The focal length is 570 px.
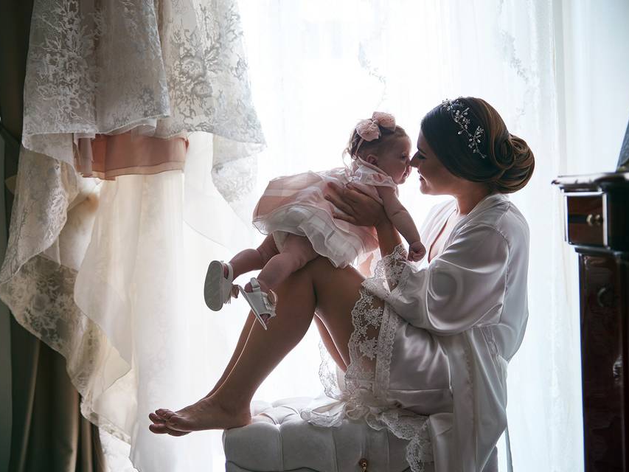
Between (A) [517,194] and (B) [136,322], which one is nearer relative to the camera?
(B) [136,322]

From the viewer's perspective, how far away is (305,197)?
4.83 feet

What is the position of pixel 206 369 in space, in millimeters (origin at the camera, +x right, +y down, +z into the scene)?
(-340, 420, 1808)

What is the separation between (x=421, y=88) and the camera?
2.00 meters

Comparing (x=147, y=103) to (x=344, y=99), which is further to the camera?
(x=344, y=99)

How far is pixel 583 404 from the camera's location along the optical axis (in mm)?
1150

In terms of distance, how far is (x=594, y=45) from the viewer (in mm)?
2087

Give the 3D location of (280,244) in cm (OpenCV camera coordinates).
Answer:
(-9, 2, 146)

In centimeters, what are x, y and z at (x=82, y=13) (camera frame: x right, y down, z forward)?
(-64, -61, 157)

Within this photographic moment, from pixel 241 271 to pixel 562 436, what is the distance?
4.51 feet

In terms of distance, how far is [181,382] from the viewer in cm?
173

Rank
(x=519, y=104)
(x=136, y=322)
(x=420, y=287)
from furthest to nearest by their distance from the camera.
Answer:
(x=519, y=104) > (x=136, y=322) > (x=420, y=287)

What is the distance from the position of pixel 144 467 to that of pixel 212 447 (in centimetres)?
32

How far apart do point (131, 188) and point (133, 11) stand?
508mm

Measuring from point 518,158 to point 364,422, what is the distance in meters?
0.78

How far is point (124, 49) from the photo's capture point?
5.08ft

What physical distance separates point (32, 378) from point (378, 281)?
1099mm

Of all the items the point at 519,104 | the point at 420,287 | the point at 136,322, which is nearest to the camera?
the point at 420,287

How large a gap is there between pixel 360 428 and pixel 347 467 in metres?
0.09

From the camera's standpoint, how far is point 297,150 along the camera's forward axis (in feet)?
6.29

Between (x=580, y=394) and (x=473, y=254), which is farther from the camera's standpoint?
(x=580, y=394)

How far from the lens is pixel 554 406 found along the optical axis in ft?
6.73

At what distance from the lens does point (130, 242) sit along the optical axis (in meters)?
1.73
